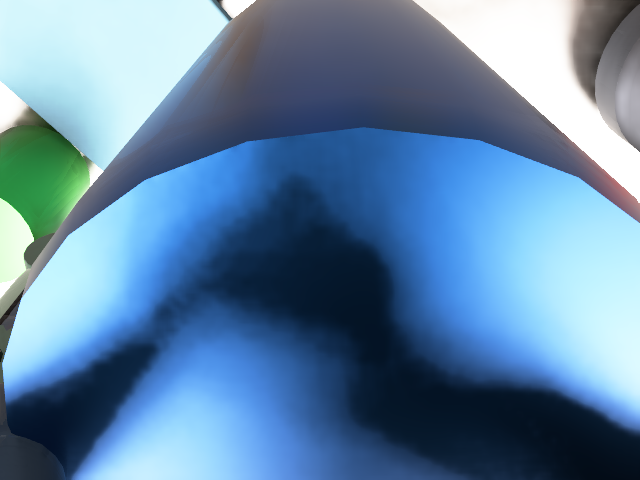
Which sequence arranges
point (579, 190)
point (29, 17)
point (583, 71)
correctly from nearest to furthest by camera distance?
point (579, 190) < point (29, 17) < point (583, 71)

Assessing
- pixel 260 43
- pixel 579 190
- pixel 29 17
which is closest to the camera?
pixel 579 190

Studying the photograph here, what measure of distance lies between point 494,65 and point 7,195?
291 millimetres

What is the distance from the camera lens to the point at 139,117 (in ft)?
1.108

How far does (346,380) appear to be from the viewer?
0.047 metres

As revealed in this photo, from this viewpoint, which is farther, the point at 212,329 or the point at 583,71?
the point at 583,71

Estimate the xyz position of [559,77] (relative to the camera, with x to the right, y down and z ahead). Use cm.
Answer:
(15.0, -10.2, 34.0)

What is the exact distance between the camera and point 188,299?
0.043 metres

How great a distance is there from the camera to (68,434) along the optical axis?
0.166 ft

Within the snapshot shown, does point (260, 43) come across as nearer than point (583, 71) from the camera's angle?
Yes

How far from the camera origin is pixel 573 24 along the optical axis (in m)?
0.324

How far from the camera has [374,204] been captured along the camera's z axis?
0.125 feet

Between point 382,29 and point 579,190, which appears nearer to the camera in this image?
point 579,190

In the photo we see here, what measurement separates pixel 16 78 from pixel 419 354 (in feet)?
1.160

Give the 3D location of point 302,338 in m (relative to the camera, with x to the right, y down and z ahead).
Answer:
(-0.001, 0.008, 0.045)

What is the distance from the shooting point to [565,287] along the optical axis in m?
0.042

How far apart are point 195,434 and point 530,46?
1.118 feet

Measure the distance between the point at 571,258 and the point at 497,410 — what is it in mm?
17

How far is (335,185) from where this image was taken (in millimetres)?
37

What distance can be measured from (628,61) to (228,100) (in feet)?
1.045

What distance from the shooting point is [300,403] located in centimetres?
4.9

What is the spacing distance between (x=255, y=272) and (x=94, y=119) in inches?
13.21

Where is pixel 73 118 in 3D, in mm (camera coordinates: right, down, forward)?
(-153, -76, 338)
